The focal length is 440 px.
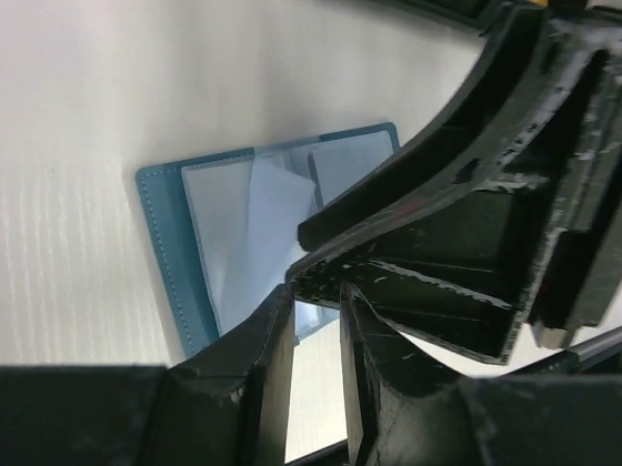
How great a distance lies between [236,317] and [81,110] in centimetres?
11.5

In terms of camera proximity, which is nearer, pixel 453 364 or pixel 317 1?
pixel 317 1

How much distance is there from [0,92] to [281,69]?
0.403 ft

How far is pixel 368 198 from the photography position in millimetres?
175

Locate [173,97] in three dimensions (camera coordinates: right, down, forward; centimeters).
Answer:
(-6.2, -6.1, 19.5)

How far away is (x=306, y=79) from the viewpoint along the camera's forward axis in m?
0.232

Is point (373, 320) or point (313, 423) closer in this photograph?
point (373, 320)

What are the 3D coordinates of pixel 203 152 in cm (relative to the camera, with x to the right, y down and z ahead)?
(-5.0, -3.8, 20.3)

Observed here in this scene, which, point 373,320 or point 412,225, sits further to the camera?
point 412,225

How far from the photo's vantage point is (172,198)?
0.644 feet

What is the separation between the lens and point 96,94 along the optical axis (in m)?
0.178

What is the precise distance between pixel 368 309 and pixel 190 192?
4.62 inches

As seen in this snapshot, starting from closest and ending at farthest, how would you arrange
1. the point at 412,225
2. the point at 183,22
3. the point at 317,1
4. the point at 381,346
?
the point at 381,346 → the point at 412,225 → the point at 183,22 → the point at 317,1

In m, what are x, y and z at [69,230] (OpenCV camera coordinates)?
(-0.098, -0.001, 0.175)

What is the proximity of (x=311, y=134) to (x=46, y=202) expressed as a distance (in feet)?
0.427

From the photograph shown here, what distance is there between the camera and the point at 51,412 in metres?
0.032

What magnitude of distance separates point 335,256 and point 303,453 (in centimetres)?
15.1

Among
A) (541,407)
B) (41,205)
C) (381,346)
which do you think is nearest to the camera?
(541,407)

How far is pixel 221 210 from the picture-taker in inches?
8.25

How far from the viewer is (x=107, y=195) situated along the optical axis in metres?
0.182

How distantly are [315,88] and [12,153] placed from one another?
0.145 meters

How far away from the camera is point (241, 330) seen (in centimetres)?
10.0

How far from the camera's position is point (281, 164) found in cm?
22.6
